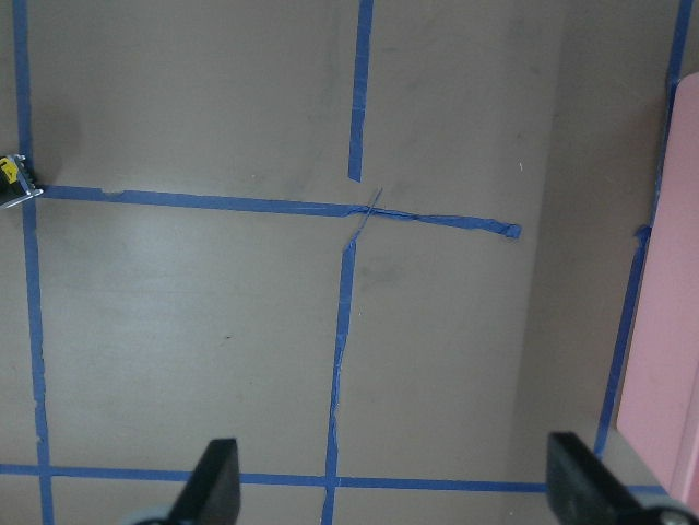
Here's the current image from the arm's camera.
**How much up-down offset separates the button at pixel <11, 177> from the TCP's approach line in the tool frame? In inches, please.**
up by 3.8 inches

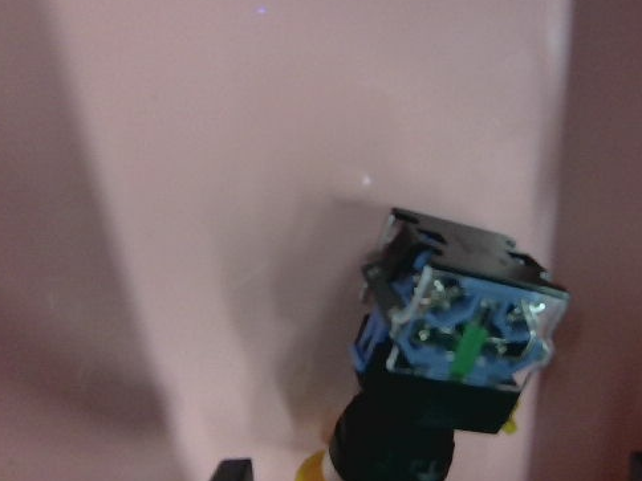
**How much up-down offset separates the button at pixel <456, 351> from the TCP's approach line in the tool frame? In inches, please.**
up by 1.6 inches

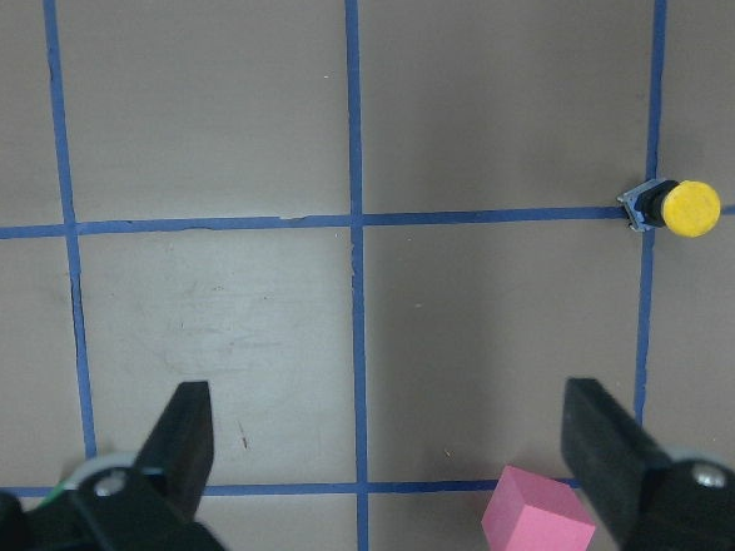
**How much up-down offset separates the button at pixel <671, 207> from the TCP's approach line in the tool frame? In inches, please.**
up by 0.6 inches

